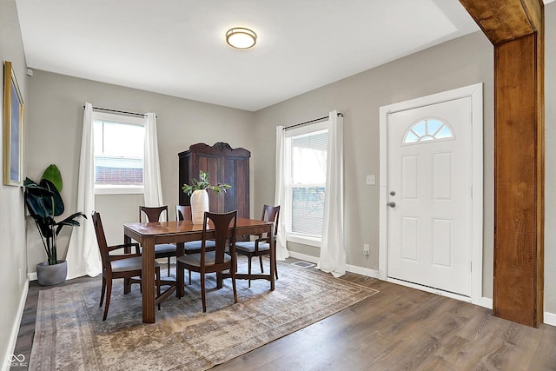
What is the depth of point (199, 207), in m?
3.324
